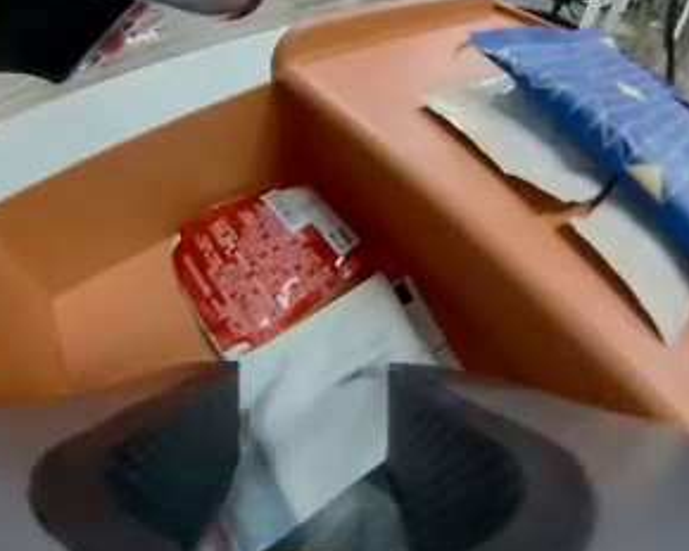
### Depth of the spot at pixel (571, 41) from the viewer?
It's about 10.5 cm away.

### I want the one farther from the camera, the spot at pixel (188, 36) or the spot at pixel (547, 214).
The spot at pixel (188, 36) is more distant.

### Quick one: depth of the spot at pixel (630, 136)?
7.1 cm from the camera.

### Camera-to-spot at pixel (264, 155) range?
It's roughly 14.0 cm from the lens.

### The spot at pixel (81, 119) — depth?
Maybe 19.8 cm.

### Tell me the distance from the camera to the spot at pixel (371, 193).
It's about 10.9 cm away.

